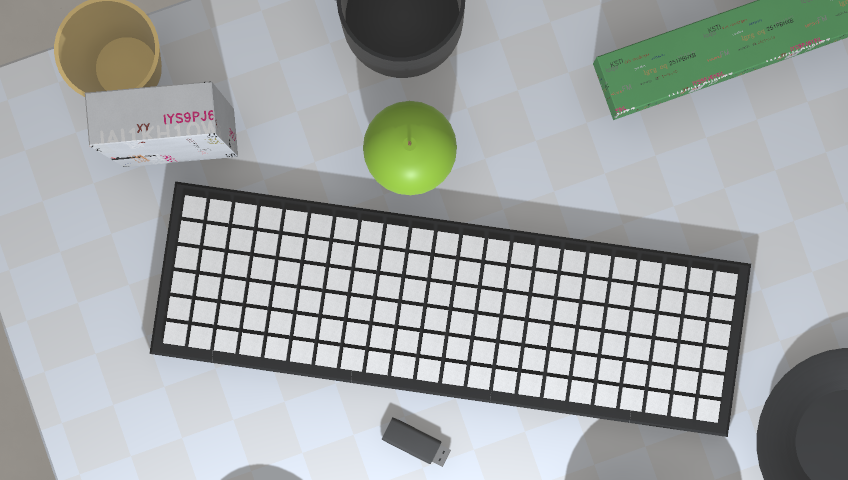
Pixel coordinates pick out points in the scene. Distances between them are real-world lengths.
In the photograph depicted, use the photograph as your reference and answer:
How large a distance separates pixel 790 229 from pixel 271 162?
1.290ft

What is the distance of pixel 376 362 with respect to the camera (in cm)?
163.0

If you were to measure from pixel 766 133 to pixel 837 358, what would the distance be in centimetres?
17.7

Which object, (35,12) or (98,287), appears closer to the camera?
(98,287)

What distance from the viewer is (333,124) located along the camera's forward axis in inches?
65.18

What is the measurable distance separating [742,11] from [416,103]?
25.0cm

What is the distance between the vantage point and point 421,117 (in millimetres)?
1597

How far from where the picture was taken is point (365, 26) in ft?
5.431

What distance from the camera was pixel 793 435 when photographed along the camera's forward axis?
5.373 feet

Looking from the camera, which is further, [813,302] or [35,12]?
[35,12]

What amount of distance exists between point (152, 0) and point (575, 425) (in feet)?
3.132

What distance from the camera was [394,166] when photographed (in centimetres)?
159.4

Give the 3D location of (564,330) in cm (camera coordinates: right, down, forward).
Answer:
(10.4, 6.7, 163.0)

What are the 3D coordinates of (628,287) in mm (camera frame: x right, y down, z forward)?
(152, 35, 1632)

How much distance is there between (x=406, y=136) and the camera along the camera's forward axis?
5.220 ft

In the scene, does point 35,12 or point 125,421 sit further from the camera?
point 35,12

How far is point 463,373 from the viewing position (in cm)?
162.9
